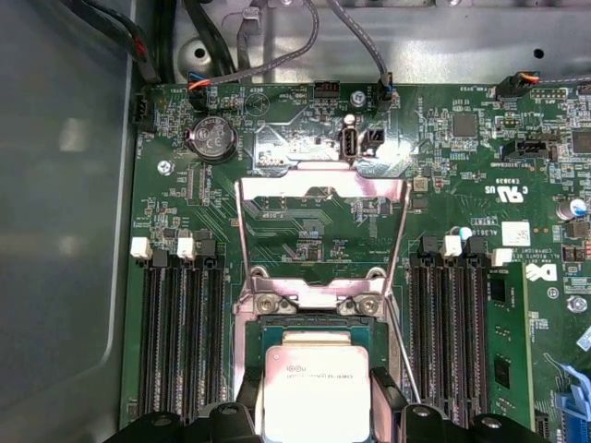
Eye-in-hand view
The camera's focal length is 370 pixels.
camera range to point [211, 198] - 17.8 cm.
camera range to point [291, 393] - 14.7 cm.
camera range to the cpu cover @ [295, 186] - 12.9 cm.
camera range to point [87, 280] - 14.8 cm.
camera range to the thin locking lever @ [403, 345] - 15.3 cm.
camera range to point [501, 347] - 15.1 cm.
